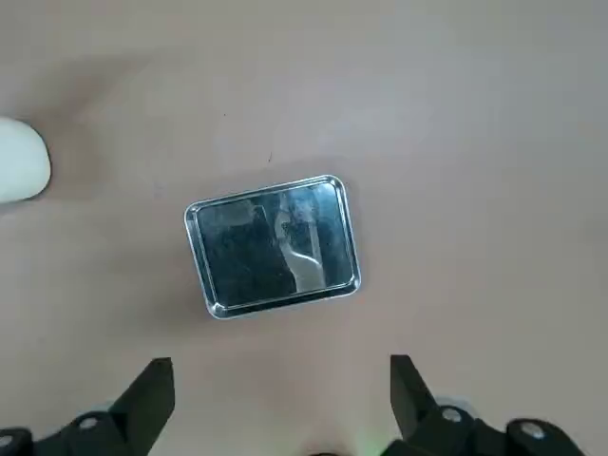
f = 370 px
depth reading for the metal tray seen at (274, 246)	61.5 cm
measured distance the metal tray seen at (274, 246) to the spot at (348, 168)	17.8 cm
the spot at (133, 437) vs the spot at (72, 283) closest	The spot at (133, 437)
